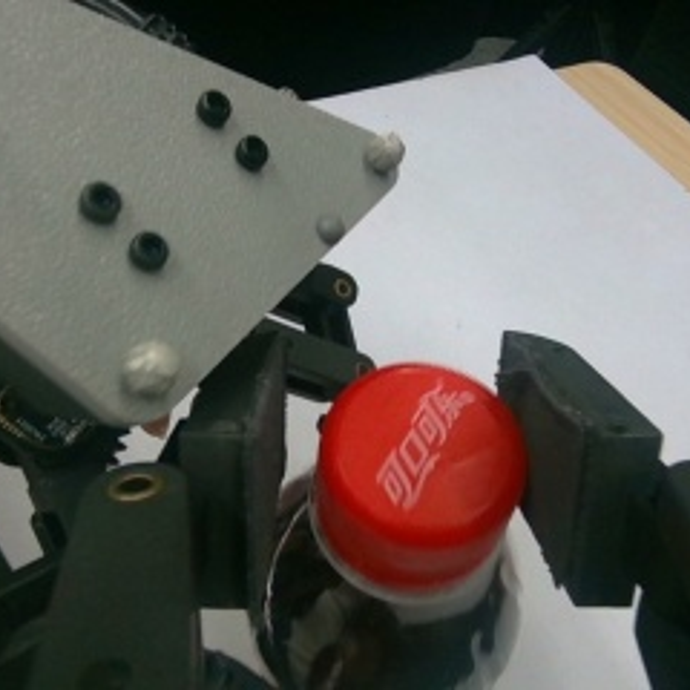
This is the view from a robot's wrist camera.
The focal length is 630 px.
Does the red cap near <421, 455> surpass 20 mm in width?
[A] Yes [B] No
A
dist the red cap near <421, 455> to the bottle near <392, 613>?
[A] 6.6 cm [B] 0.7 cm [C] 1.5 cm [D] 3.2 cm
D
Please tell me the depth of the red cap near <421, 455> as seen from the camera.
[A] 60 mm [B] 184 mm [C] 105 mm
C
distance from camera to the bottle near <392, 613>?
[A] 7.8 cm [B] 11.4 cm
B
